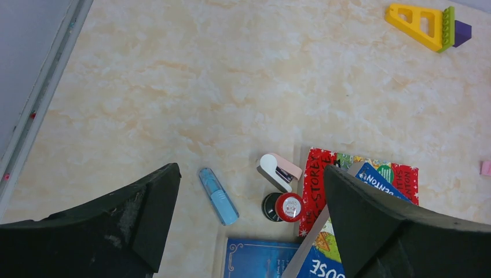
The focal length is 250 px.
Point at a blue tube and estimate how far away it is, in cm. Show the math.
Position in the image: (218, 196)
Edge pixels: (204, 168), (232, 223)
Apparent size = sqrt((232 - 204)^2 + (223 - 168)^2) = 62 px
Actual size ≈ 8.6 cm
Distance from the camera = focal length * actual size / apparent size = 250 * 8.6 / 62 = 34.7 cm
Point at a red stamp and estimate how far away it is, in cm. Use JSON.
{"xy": [288, 207], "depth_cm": 29.8}
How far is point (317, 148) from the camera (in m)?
0.378
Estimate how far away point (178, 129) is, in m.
0.374
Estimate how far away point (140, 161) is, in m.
0.352
